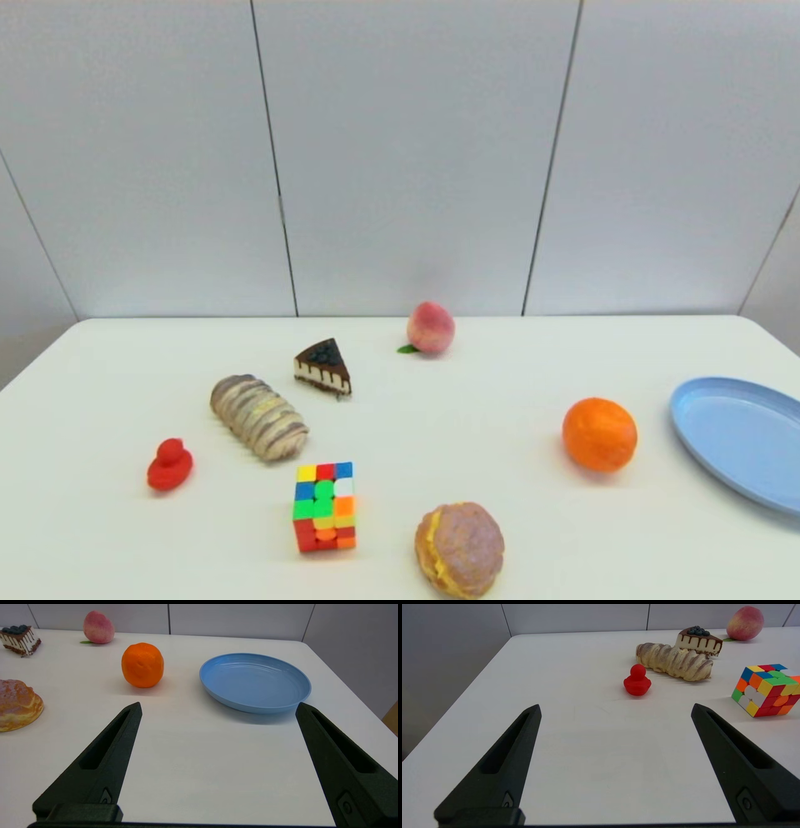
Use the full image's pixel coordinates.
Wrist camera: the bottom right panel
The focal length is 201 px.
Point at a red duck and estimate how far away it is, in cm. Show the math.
Position in the image: (637, 682)
Endpoints: (630, 694), (645, 668)
Apparent size = √((645 - 630)² + (694 - 668)²) = 30 px
Actual size ≈ 4.9 cm
Distance = focal length · actual size / apparent size = 201 · 4.9 / 30 = 32.8 cm
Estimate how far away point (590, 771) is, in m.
0.23
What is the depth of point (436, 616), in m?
0.54
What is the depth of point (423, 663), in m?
0.62
